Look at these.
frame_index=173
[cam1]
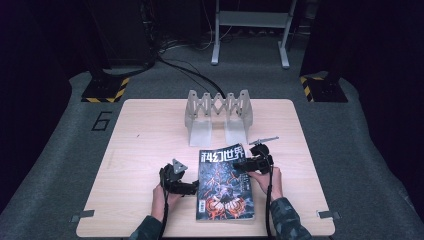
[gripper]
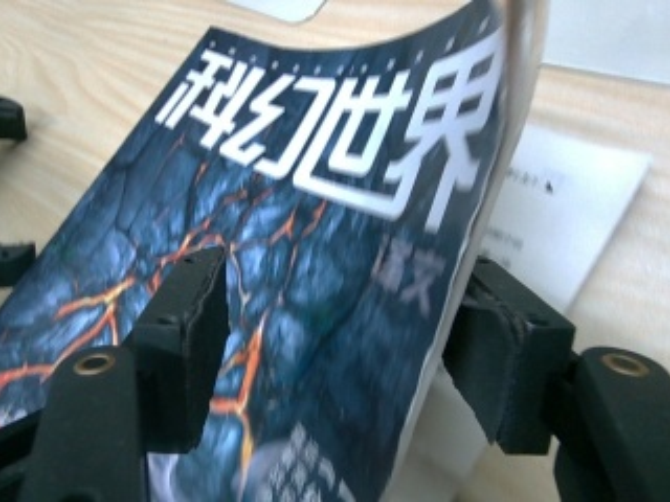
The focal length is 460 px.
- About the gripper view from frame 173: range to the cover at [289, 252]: 15.8 centimetres
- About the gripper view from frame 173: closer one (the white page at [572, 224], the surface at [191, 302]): The surface at [191, 302]
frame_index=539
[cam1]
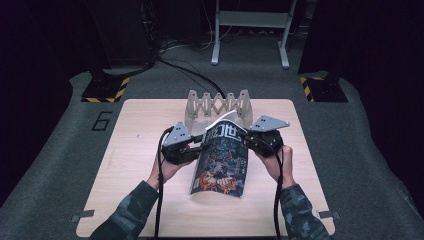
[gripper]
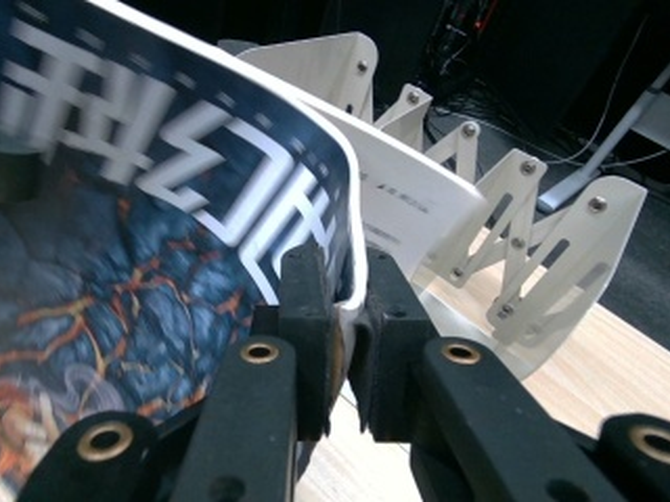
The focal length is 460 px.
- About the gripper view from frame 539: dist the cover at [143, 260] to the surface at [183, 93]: 8.2 centimetres
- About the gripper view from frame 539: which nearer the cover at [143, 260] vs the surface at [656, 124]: The cover at [143, 260]
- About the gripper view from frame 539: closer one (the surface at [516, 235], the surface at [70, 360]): The surface at [70, 360]
